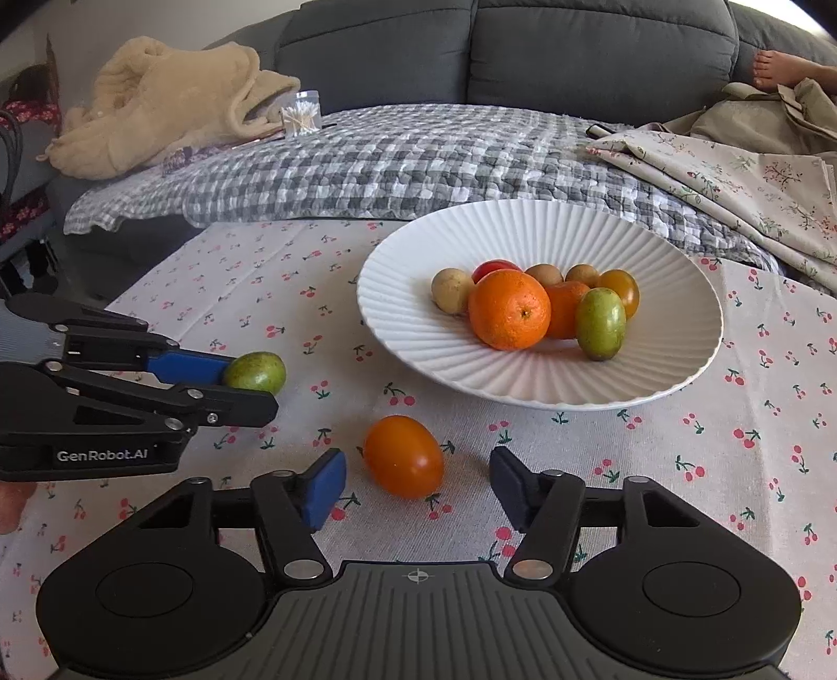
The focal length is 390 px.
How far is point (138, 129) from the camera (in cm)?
76.8
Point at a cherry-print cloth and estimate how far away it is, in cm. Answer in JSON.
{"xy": [745, 442], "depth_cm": 15.0}
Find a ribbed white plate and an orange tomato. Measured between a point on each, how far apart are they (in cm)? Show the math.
Ribbed white plate: at (673, 338), depth ≈ 17.6 cm
Orange tomato: at (402, 456), depth ≈ 15.2 cm
Gap across the image ≈ 15.0 cm
Depth gap = 17.6 - 15.2 = 2.4 cm
Distance = √(gap across the image² + depth gap²) = √(15.0² + 2.4²) = 15.2 cm
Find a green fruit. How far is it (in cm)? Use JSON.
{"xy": [600, 313], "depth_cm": 17.4}
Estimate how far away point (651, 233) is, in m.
0.238
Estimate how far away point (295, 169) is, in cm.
41.6
